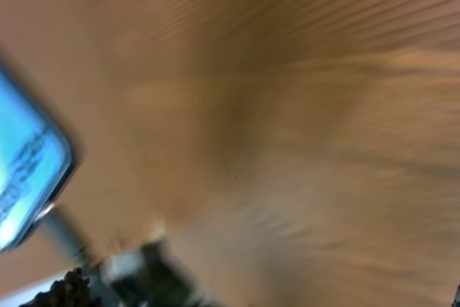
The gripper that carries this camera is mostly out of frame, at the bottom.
Q: How much does the wrist need to advance for the fingertips to be even with the phone at (2,155)?
A: 5.0 cm in the pointing direction.
Q: Does the robot need to move its hand up or down, as its camera sees things, to point at the phone at (2,155)?
A: Up, in its own frame.
Q: The phone at (2,155): left or right of the hand?
A: Left, that's it.
